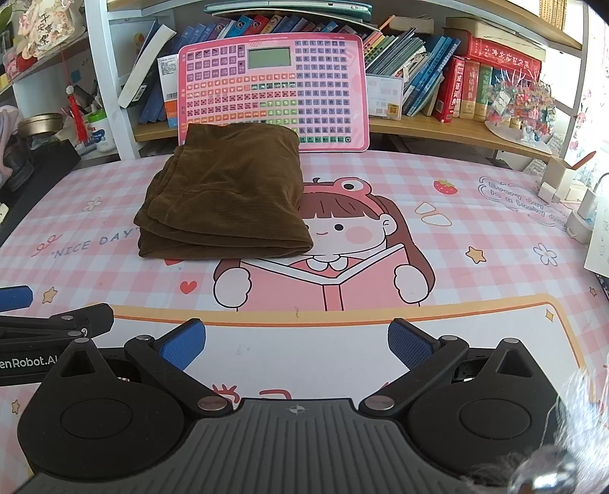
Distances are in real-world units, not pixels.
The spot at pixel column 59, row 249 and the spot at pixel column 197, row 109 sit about 11.9 in from each other.
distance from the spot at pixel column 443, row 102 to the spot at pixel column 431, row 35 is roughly 5.8 in
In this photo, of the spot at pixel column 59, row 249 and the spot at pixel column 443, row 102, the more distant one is the spot at pixel column 443, row 102.
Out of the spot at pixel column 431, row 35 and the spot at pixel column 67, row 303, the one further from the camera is the spot at pixel column 431, row 35.
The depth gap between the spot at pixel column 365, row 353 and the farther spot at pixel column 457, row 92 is 8.8 in.
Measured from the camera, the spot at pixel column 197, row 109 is 15.7 in away.
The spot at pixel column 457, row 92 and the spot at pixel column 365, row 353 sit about 20.4 in from each other.
